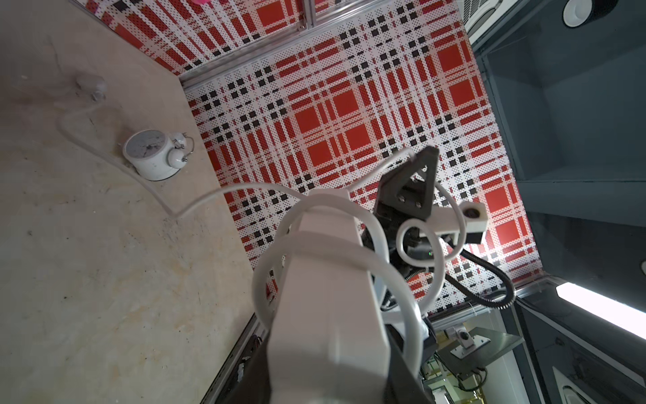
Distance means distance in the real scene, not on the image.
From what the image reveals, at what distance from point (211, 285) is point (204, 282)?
0.077 feet

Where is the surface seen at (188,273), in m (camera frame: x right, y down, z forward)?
(-0.283, 0.141, 0.465)

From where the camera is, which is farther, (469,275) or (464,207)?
(469,275)

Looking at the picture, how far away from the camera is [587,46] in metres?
2.125

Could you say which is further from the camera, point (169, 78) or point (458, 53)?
point (458, 53)

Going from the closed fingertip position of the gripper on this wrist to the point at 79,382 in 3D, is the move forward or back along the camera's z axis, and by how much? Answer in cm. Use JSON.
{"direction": "forward", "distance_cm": 15.5}

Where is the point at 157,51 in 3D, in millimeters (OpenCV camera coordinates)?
(-470, -387, 632)

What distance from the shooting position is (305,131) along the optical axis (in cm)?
78.5

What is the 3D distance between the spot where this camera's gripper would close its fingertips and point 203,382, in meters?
0.464

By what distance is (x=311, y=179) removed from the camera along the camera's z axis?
2.607ft

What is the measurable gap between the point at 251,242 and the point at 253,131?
0.366m

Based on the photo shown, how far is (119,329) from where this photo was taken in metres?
0.307

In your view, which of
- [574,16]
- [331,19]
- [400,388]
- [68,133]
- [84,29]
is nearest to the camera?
[400,388]

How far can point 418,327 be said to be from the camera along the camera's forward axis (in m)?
0.087

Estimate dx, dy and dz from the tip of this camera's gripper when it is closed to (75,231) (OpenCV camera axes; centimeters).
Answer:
(-33.0, -1.2, 20.2)

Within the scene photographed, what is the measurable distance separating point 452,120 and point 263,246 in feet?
2.526

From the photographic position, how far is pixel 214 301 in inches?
20.20

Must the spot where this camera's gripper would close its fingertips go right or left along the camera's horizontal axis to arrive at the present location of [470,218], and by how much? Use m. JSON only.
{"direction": "right", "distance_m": 0.188}

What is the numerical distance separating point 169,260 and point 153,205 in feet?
0.341

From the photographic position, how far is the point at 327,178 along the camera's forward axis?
79.3 centimetres

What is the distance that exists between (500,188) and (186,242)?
0.957 metres

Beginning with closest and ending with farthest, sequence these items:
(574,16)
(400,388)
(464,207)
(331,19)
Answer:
(400,388) < (464,207) < (331,19) < (574,16)

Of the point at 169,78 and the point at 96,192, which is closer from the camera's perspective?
the point at 96,192

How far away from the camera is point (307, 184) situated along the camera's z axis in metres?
0.796

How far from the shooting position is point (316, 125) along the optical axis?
783 mm

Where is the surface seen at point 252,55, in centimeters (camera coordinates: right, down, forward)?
(-24.6, -45.0, 75.4)

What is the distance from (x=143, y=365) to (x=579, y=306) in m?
1.016
